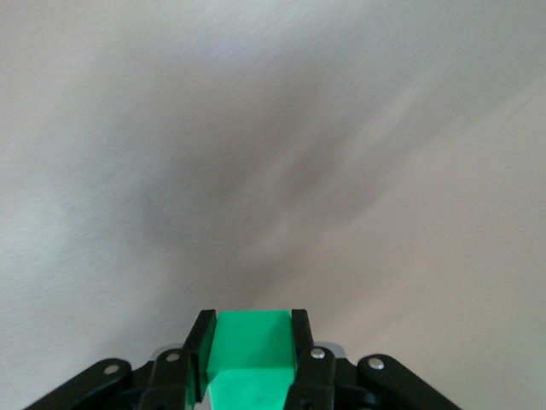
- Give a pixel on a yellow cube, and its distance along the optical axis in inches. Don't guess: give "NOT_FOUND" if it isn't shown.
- NOT_FOUND
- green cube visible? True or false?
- true
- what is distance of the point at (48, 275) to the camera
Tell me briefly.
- The depth at the point at (48, 275) is 9.1 inches.
